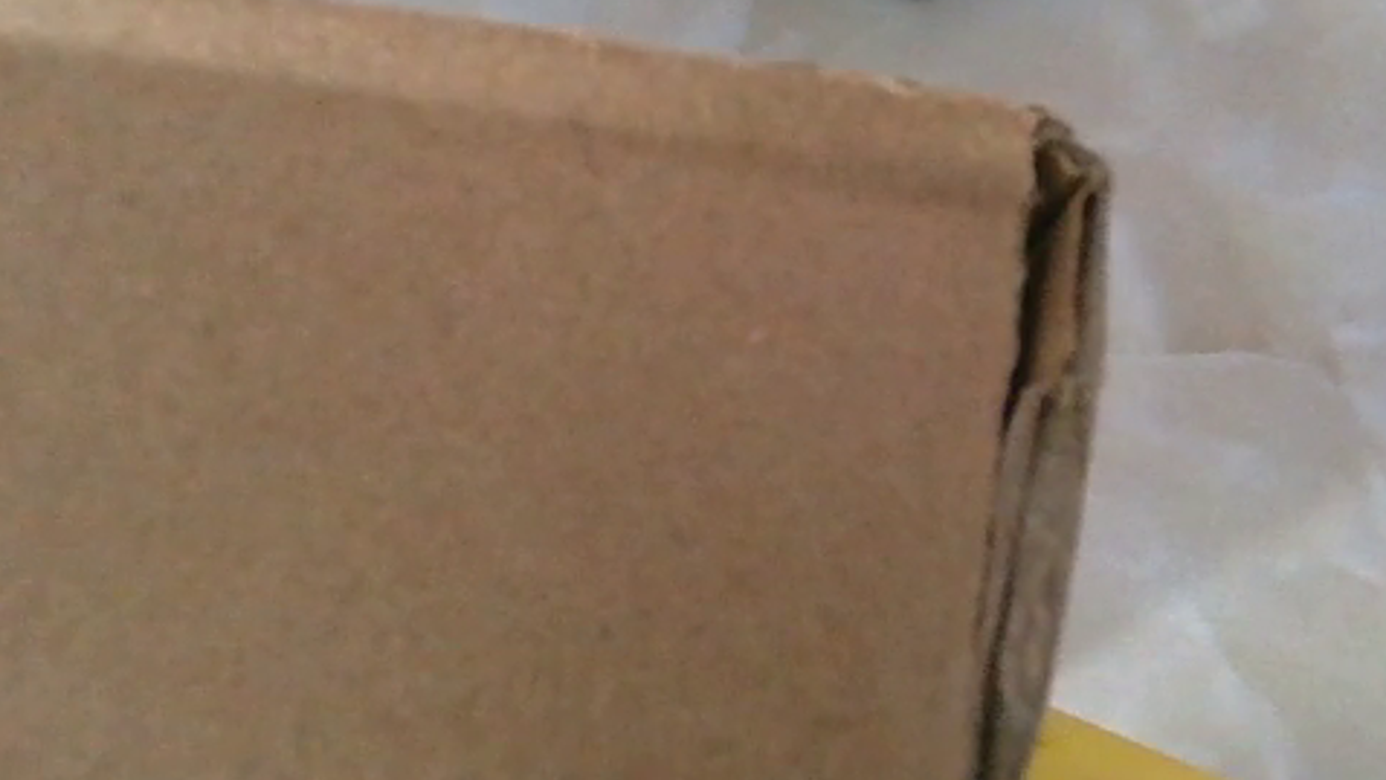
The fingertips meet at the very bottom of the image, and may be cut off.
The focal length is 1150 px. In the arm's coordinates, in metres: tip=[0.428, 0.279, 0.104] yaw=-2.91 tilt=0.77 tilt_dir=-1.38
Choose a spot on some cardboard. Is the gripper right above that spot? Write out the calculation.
Cardboard: at (503, 462)
Going straight down, the gripper lands at: (834, 717)
Gap right in the image ≈ -0.017 m
Gap up in the image ≈ 0.013 m
Image right, in the arm's axes = (cos(yaw), sin(yaw)) = (cos(-2.91), sin(-2.91)) = (-0.973, -0.230)
Image up, in the arm's axes = (-sin(yaw), cos(yaw)) = (0.230, -0.973)
Move = gap right × image right + gap up × image up = -0.017 × (-0.973, -0.230) + 0.013 × (0.230, -0.973) = (0.020, -0.009) m
Target = tip + move = (0.428, 0.279) + (0.020, -0.009) = (0.448, 0.270) m
Distance to move = √(0.020² + (-0.009)²) = 0.022 m
Lined up (within 0.02 m)? 0.022 ≥ 0.02, so no
